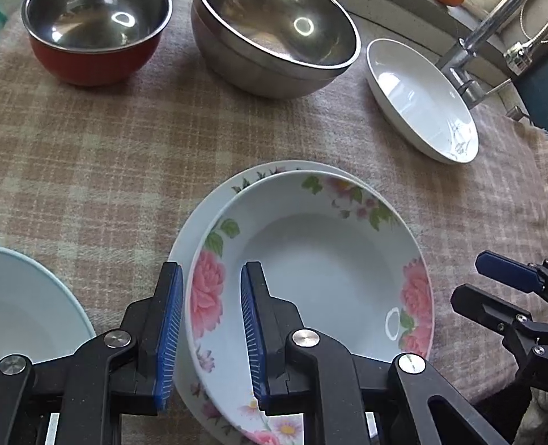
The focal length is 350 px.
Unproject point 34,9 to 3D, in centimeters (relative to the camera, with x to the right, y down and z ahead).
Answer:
(-16.5, -15.0, 16.8)

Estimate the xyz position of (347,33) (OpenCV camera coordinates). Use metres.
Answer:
(0.071, -0.164, 0.271)

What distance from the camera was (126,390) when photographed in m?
0.066

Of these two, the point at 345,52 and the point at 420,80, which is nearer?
the point at 345,52

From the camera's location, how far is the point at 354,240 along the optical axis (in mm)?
250

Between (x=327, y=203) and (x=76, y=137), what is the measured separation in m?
0.179

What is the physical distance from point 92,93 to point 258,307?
0.213 metres

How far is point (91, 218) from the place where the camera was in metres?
0.195

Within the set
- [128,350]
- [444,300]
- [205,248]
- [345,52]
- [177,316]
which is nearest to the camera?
[128,350]

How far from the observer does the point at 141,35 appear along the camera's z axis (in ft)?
0.745

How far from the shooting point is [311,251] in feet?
0.796

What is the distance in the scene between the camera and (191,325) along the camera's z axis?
162 millimetres

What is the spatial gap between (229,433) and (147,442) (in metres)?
0.051

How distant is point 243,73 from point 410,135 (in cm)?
18.4

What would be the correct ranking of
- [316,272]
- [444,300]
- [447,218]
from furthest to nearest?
[447,218], [444,300], [316,272]

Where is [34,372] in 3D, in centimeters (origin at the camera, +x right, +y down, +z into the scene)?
(-5.4, 3.8, 6.3)

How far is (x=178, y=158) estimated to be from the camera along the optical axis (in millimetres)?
234

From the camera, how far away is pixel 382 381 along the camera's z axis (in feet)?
0.247

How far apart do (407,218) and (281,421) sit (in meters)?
0.216

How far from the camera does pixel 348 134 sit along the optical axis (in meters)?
0.316

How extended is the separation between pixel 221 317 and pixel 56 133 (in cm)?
16.5

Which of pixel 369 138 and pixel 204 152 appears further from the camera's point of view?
pixel 369 138

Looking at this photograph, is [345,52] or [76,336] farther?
[345,52]
